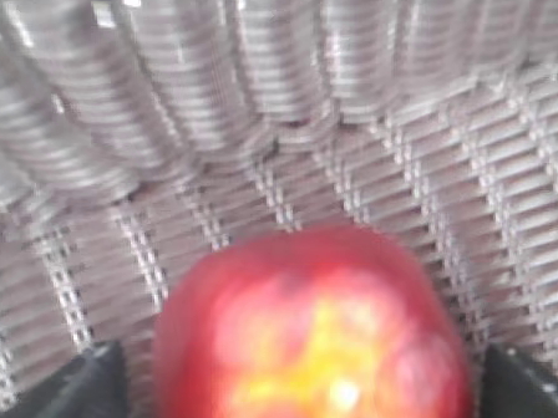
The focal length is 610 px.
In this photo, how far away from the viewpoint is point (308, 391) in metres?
0.094

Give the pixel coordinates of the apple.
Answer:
[313, 380]

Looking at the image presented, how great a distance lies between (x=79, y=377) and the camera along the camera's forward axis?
101 mm

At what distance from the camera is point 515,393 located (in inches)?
4.00

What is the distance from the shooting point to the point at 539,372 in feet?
0.332
